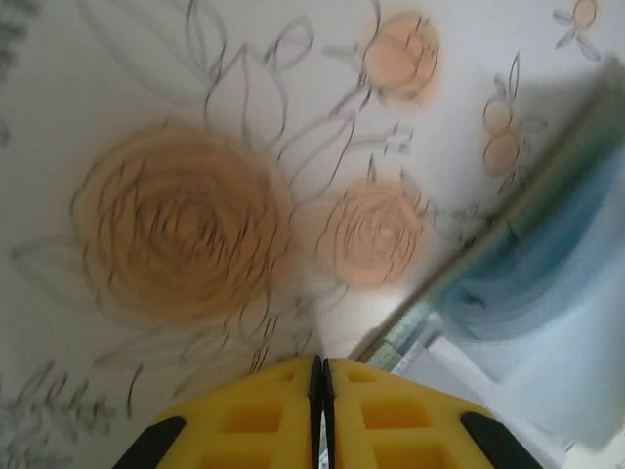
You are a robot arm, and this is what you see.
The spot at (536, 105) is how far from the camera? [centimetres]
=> It's roughly 10.1 centimetres from the lens.
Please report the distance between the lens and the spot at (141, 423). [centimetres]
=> About 7.9 centimetres.
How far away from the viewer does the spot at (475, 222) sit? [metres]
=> Maybe 0.103 metres.
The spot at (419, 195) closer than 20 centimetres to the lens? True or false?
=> true
